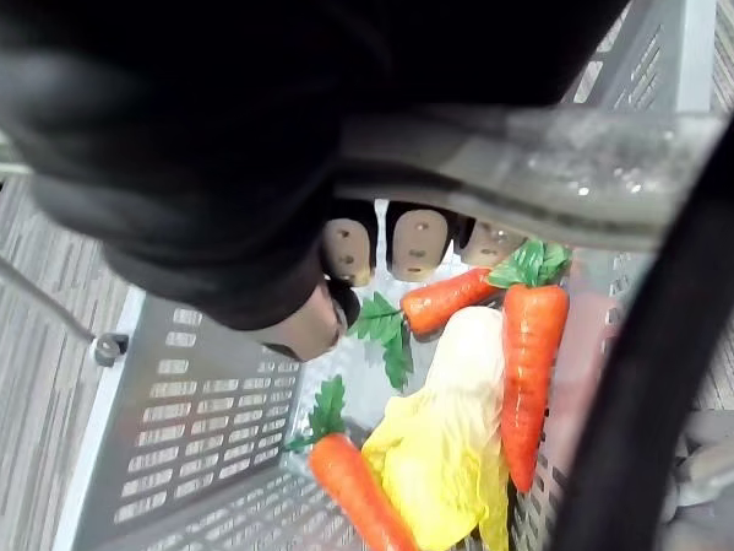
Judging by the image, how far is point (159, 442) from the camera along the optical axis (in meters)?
0.23

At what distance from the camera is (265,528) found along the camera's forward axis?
250 millimetres

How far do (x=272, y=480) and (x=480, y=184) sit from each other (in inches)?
12.86

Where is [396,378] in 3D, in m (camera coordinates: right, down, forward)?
(0.027, 0.095, 0.339)

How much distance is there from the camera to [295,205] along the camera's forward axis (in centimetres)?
6.3

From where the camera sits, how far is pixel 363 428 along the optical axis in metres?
0.34

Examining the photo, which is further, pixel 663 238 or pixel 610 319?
pixel 610 319

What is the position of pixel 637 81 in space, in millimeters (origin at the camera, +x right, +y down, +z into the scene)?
(119, -85, 171)

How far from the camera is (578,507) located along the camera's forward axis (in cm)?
14.9

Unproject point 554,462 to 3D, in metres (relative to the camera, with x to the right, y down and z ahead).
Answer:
(0.091, 0.091, 0.180)

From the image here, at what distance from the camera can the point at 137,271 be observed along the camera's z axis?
0.06 metres

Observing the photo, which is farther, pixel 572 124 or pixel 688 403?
pixel 688 403

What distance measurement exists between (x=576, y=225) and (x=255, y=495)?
31.1 centimetres

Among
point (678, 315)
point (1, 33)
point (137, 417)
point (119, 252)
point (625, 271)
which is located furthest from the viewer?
point (137, 417)

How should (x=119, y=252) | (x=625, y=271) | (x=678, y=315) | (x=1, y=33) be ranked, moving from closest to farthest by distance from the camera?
(x=1, y=33), (x=119, y=252), (x=678, y=315), (x=625, y=271)

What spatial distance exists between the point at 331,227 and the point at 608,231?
0.06m

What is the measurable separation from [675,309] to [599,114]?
56 millimetres

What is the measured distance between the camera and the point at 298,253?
0.07 meters

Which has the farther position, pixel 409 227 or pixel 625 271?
pixel 625 271

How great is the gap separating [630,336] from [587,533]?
95mm

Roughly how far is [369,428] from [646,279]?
0.29m

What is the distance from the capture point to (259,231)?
61 mm

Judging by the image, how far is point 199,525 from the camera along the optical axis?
0.23m
